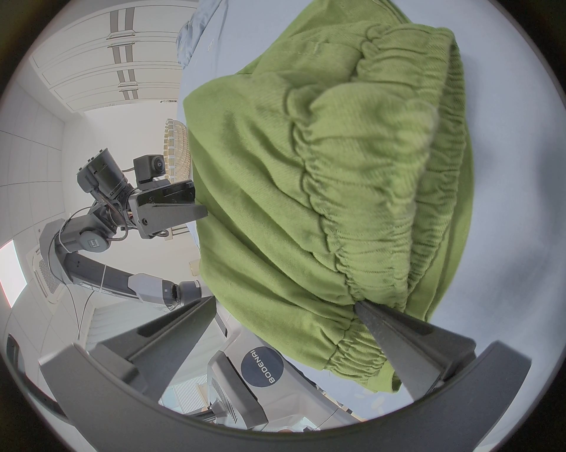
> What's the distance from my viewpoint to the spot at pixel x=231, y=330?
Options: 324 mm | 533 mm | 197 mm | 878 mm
324 mm
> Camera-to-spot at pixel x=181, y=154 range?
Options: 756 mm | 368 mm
368 mm
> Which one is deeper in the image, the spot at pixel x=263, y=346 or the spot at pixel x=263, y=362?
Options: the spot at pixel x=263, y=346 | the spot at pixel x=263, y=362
the spot at pixel x=263, y=346
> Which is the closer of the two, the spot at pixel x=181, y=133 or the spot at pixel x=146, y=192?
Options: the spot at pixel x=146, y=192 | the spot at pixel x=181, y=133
the spot at pixel x=146, y=192
